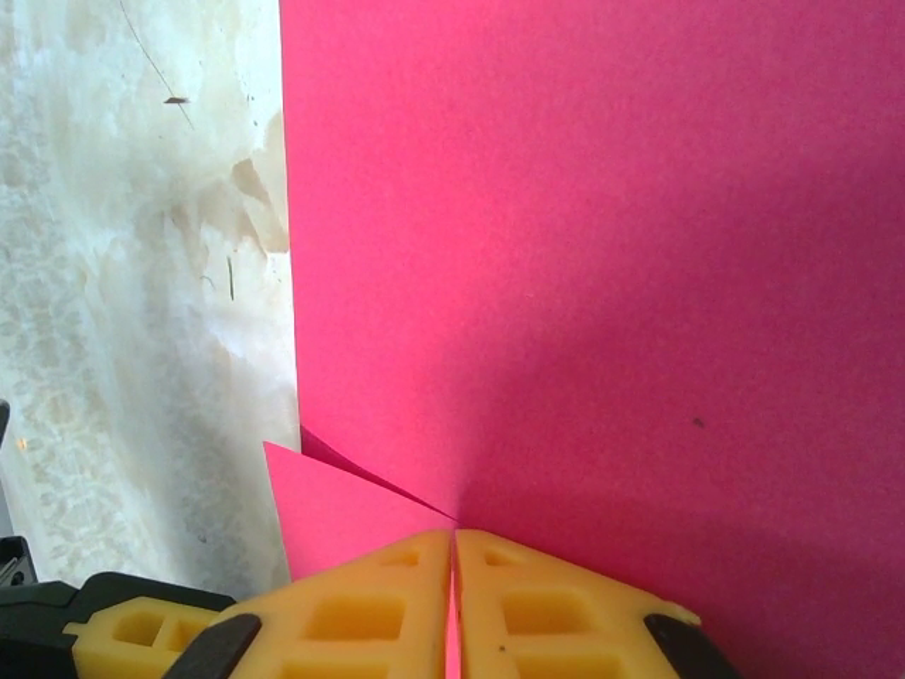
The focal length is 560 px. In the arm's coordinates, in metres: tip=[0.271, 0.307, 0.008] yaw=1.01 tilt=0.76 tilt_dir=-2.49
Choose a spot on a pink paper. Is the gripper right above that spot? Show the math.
Pink paper: at (598, 232)
Spot straight below the gripper: (461, 552)
Error right in the image: about 0.023 m
Error up in the image: about 0.053 m
Image right, in the arm's axes = (cos(yaw), sin(yaw)) = (cos(1.01), sin(1.01)) = (0.532, 0.847)
Image up, in the arm's axes = (-sin(yaw), cos(yaw)) = (-0.847, 0.532)
Move = error right * image right + error up * image up = 0.023 * (0.532, 0.847) + 0.053 * (-0.847, 0.532) = (-0.033, 0.048) m
Target = tip + move = (0.271, 0.307) + (-0.033, 0.048) = (0.238, 0.355) m
Distance to move = sqrt((-0.033)^2 + 0.048^2) = 0.058 m
Lined up (within 0.02 m)? 0.058 >= 0.02, so no
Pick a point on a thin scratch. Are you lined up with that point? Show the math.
Thin scratch: at (127, 21)
Spot straight below the gripper: (461, 552)
Error right in the image: about -0.105 m
Error up in the image: about 0.105 m
Image right, in the arm's axes = (cos(yaw), sin(yaw)) = (cos(1.01), sin(1.01)) = (0.532, 0.847)
Image up, in the arm's axes = (-sin(yaw), cos(yaw)) = (-0.847, 0.532)
Move = error right * image right + error up * image up = -0.105 * (0.532, 0.847) + 0.105 * (-0.847, 0.532) = (-0.145, -0.033) m
Target = tip + move = (0.271, 0.307) + (-0.145, -0.033) = (0.126, 0.274) m
Distance to move = sqrt((-0.145)^2 + (-0.033)^2) = 0.149 m
Lined up (within 0.02 m)? 0.149 >= 0.02, so no
